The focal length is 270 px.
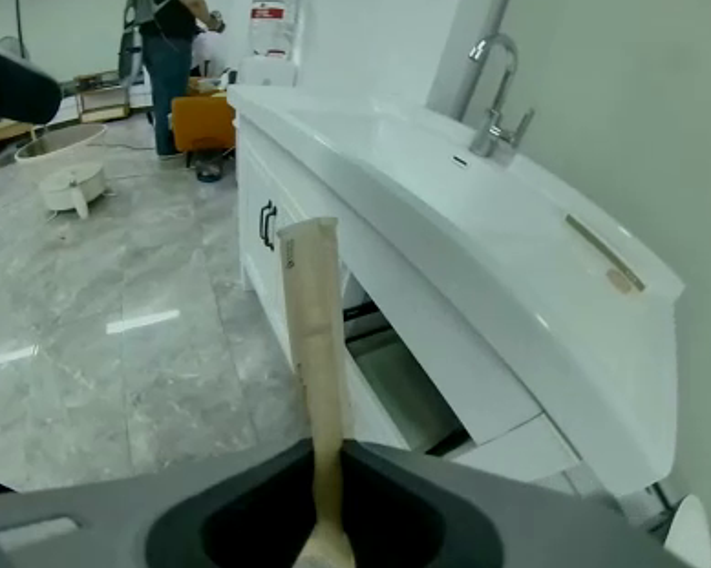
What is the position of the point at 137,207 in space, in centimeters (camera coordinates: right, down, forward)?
(-129.2, -48.8, 137.4)

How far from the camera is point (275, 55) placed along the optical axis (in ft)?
4.108

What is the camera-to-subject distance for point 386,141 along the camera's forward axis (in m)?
0.728

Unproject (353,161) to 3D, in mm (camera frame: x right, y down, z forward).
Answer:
(-1, -139, 304)

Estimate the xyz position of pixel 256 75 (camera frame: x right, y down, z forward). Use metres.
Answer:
(-0.503, -1.131, 1.263)

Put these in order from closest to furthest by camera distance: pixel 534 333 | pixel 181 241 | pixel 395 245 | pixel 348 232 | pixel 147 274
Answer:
1. pixel 534 333
2. pixel 395 245
3. pixel 348 232
4. pixel 147 274
5. pixel 181 241

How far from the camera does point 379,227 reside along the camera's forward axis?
292 millimetres

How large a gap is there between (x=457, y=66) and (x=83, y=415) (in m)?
1.556

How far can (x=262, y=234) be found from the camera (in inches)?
27.60

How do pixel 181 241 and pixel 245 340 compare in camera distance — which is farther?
pixel 181 241

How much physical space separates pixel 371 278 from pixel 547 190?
1.567ft

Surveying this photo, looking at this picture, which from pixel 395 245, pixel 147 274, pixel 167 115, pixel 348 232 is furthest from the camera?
pixel 167 115

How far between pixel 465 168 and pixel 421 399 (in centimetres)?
51.3

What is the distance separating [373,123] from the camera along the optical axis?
726mm

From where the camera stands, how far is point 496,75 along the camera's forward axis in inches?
26.80

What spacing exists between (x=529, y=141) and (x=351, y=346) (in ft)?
2.346

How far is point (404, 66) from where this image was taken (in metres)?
0.767

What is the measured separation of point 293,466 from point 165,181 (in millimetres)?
2177

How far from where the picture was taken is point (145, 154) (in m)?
1.911

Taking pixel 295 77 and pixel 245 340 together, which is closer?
pixel 245 340

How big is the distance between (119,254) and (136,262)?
12.5 centimetres

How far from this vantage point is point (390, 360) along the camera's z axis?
0.627 meters
